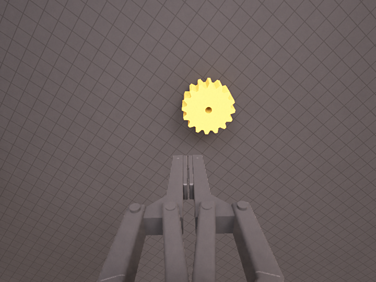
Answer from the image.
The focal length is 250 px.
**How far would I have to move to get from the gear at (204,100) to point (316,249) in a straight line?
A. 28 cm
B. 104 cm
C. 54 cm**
A.

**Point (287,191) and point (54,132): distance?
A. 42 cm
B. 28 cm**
B.

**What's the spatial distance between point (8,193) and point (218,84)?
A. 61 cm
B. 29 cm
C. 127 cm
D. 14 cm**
B.

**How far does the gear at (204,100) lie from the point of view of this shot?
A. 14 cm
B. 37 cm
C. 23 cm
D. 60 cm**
C.

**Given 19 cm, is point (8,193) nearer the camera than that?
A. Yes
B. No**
B.

